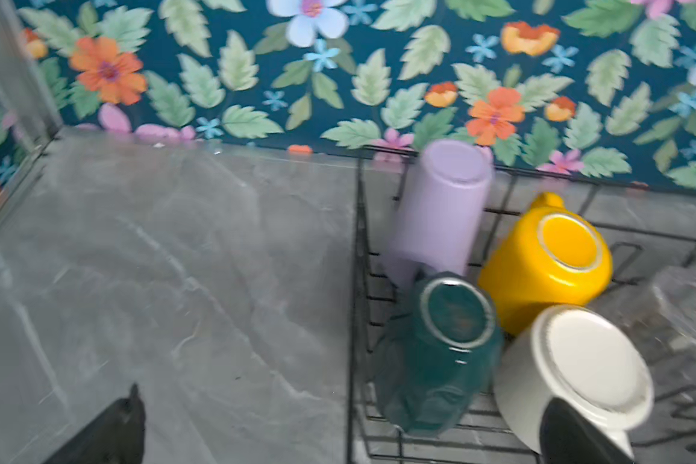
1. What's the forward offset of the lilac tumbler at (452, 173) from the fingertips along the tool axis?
~23.0 cm
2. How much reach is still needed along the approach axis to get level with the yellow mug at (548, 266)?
~19.3 cm
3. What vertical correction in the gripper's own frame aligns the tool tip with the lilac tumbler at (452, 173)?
down: 4.4 cm
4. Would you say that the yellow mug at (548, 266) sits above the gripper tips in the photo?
yes
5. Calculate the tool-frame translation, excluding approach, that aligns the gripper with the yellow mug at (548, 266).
right: 16.4 cm; down: 10.2 cm
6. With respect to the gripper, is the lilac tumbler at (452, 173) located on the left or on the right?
right
